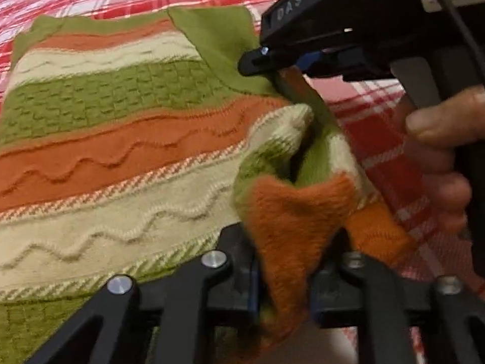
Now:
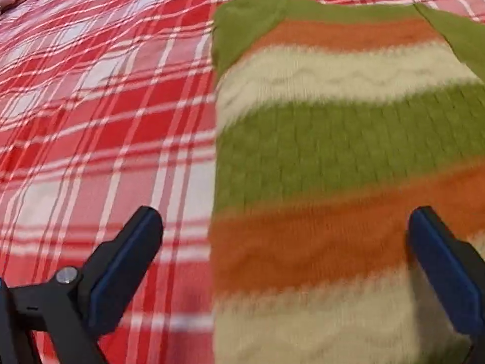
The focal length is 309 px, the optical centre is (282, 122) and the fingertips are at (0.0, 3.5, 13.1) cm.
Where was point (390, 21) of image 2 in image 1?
[144, 28]
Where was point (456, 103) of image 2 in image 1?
[165, 71]
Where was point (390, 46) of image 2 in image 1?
[131, 41]
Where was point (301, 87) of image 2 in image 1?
[40, 73]
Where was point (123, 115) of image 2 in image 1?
out of view
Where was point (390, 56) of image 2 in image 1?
[126, 49]
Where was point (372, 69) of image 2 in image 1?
[104, 56]
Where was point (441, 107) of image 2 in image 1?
[150, 73]
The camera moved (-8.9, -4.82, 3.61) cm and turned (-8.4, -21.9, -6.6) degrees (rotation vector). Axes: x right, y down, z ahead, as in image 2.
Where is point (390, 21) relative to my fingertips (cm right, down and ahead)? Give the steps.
Match in image 1: (144, 28)
Lens distortion: too large to triangulate
Estimated depth: about 20.6 cm
Right of the camera: about 7.8 cm
Down from the camera: about -7.3 cm
Offset = (right, down, depth) - fingertips = (7.8, -7.3, 20.6) - (0.0, 3.5, 13.1) = (7.8, -10.8, 7.5) cm
Between the fingers? no
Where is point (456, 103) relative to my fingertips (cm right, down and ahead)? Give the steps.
Match in image 1: (165, 71)
Lens distortion: too large to triangulate
Estimated depth: about 15.0 cm
Right of the camera: about 9.5 cm
Down from the camera: about -1.0 cm
Offset = (right, down, depth) - fingertips = (9.5, -1.0, 15.0) - (0.0, 3.5, 13.1) = (9.5, -4.5, 1.9) cm
Between the fingers? no
